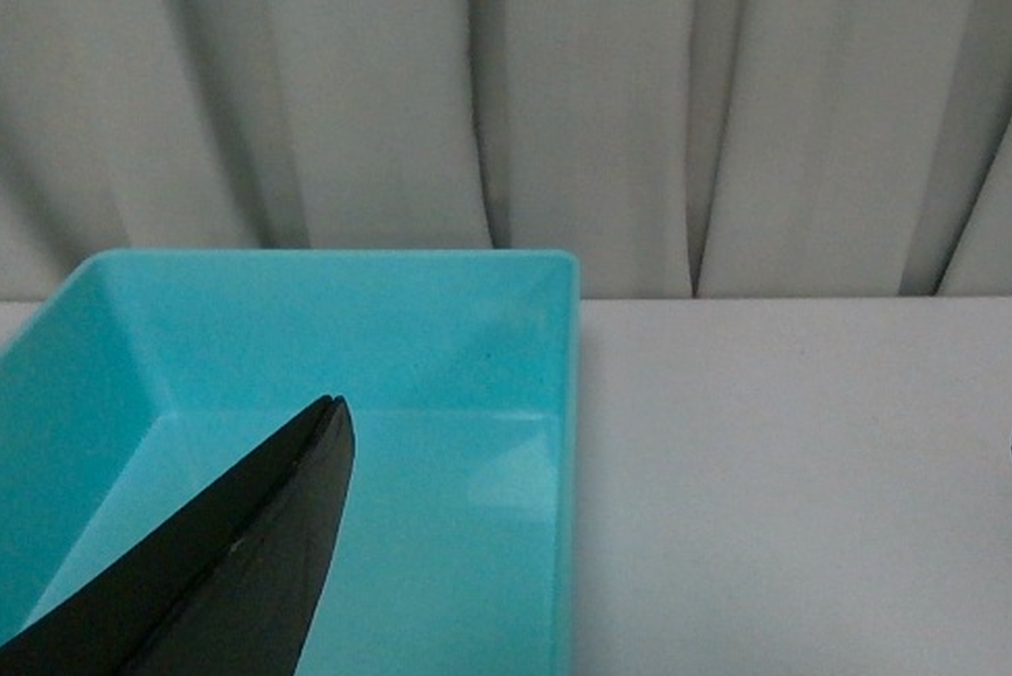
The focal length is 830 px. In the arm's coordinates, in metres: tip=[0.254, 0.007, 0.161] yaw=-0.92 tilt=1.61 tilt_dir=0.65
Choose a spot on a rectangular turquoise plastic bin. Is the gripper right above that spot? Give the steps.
Rectangular turquoise plastic bin: pixel (165, 360)
Going straight down, the gripper lands: below the image
Error right in the image: about -0.229 m
Error up in the image: about 0.272 m
Image right, in the arm's axes = (cos(yaw), sin(yaw)) = (cos(-0.92), sin(-0.92)) = (0.606, -0.796)
Image up, in the arm's axes = (-sin(yaw), cos(yaw)) = (0.796, 0.606)
Move = error right * image right + error up * image up = -0.229 * (0.606, -0.796) + 0.272 * (0.796, 0.606) = (0.078, 0.347) m
Goal = tip + move = (0.254, 0.007) + (0.078, 0.347) = (0.332, 0.354) m
Length of the move = sqrt(0.078^2 + 0.347^2) = 0.356 m
Lined up (within 0.02 m)? 0.356 >= 0.02, so no
